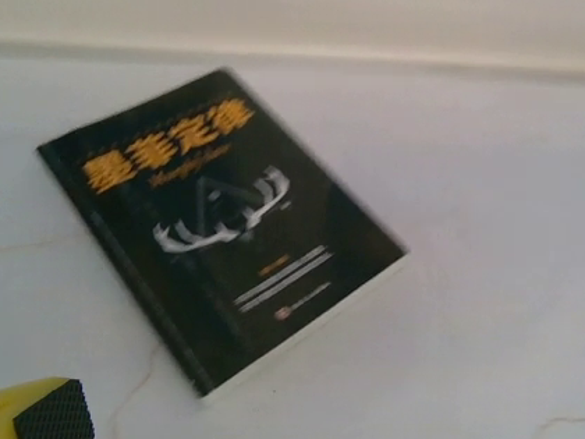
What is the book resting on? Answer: A pale, whitish surface
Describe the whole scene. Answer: A dark book with large yellow-orange Chinese characters and a pair of pale hands on its cover lies at an angle on a whitish surface with faint brown veins. A yellow and black piece, probably part of the gripper, shows in the bottom left corner. The image is slightly blurry, and a pale raised edge or wall runs along the top.
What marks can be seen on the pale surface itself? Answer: Thin, light brown vein-like lines
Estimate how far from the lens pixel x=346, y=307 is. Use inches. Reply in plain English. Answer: Approximately 12.7 inches.
